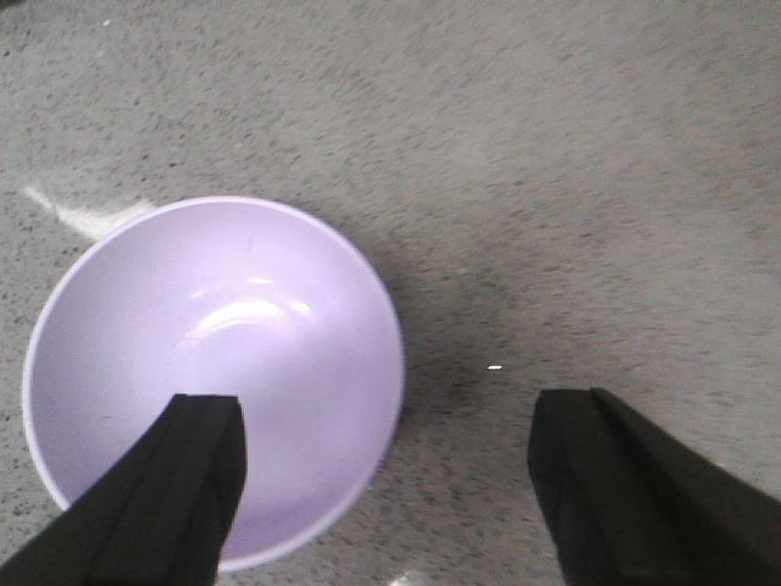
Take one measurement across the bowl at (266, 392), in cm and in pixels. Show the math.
Actual span ≈ 13.5 cm
Opposite edges: (45, 304), (388, 442)
Apparent span = √((388 - 45)² + (442 - 304)²) = 370 px
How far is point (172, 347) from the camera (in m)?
0.262
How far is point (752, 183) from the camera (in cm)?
31.8
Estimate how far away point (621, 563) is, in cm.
7.3
